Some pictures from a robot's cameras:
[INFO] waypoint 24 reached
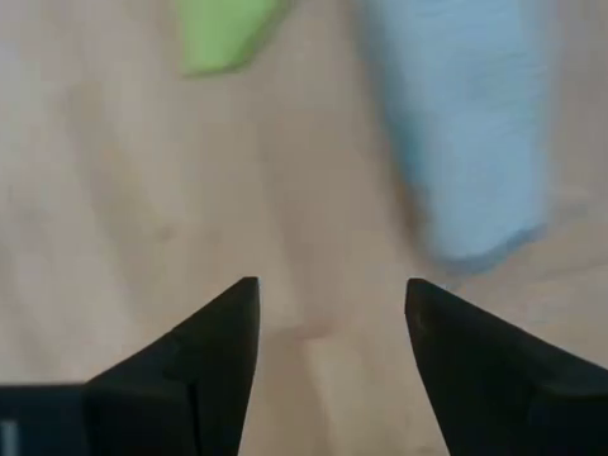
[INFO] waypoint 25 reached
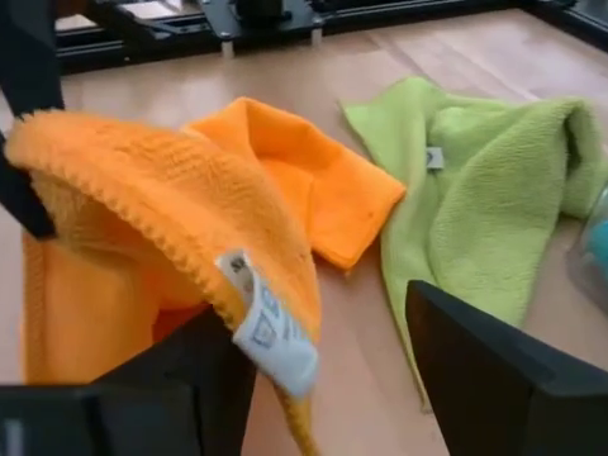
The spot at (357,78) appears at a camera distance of 43cm.
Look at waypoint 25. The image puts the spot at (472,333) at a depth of 7cm.
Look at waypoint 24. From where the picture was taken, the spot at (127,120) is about 31cm away.
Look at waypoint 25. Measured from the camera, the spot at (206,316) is 8cm away.
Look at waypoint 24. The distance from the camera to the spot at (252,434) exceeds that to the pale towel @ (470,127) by 16cm.
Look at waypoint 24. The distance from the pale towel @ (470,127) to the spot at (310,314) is 19cm.
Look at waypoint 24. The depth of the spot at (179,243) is 34cm.
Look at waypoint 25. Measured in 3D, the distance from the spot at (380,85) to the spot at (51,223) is 39cm.
